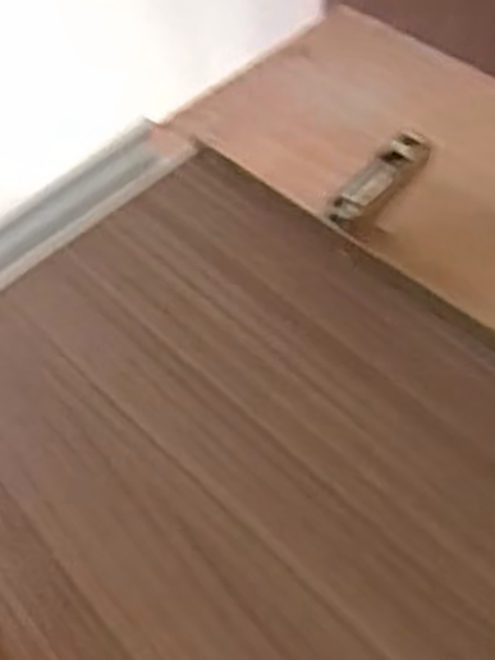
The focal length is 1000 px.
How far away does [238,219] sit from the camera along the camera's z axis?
0.40m

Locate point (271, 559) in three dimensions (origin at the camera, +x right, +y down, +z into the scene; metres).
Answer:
(0.008, 0.070, 0.312)

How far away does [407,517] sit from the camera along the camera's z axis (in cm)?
31.6

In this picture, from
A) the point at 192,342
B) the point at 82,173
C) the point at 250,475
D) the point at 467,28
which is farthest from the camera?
the point at 467,28

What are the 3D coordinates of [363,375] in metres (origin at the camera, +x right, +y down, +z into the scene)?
(0.041, 0.016, 0.349)

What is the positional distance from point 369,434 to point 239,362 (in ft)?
0.18

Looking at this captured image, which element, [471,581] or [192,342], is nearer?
[471,581]

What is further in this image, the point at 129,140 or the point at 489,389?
the point at 129,140

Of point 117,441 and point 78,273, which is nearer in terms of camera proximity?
point 117,441

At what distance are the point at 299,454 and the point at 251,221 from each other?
0.347 ft

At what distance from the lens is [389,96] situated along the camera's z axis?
1.603 feet

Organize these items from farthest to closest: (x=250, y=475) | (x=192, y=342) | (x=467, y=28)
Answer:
1. (x=467, y=28)
2. (x=192, y=342)
3. (x=250, y=475)

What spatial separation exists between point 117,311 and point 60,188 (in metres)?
0.08

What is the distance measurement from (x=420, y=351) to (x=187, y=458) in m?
0.09

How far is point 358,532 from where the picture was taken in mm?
315

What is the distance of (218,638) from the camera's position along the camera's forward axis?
0.30m

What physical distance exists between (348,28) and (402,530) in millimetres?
308

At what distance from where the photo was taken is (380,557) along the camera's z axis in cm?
30.9

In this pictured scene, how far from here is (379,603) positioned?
30.0cm

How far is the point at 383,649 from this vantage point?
29.3 centimetres

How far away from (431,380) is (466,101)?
194mm

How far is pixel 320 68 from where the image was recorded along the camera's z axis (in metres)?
0.51

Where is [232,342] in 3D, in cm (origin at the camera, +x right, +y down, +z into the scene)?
(-0.6, 0.4, 36.5)
